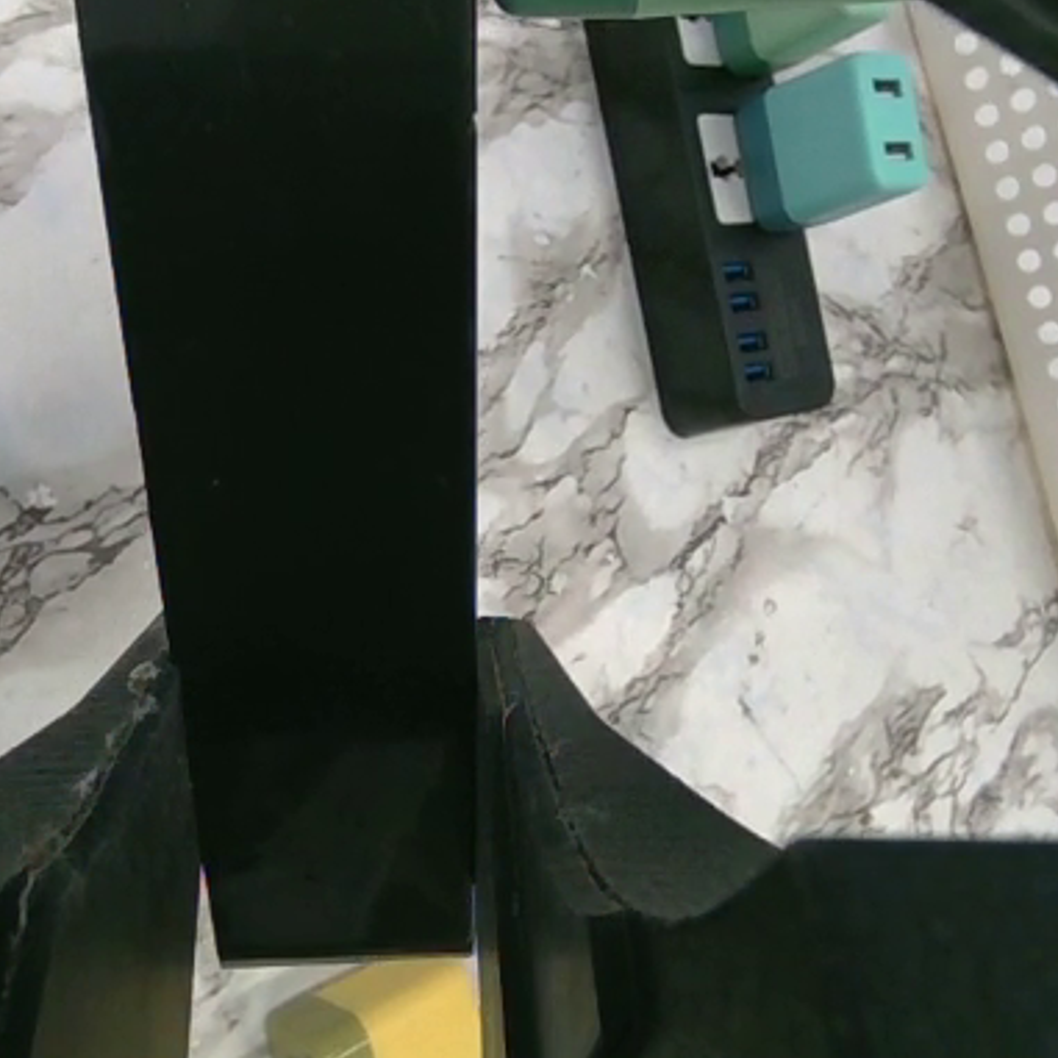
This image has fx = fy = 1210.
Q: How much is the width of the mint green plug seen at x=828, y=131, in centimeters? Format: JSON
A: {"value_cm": 5.0}
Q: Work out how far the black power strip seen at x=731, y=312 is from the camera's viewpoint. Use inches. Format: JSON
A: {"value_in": 14.2}
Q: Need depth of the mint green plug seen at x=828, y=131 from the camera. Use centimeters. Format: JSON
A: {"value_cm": 34.2}
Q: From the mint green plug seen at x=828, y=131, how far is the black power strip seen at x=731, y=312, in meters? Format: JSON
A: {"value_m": 0.057}
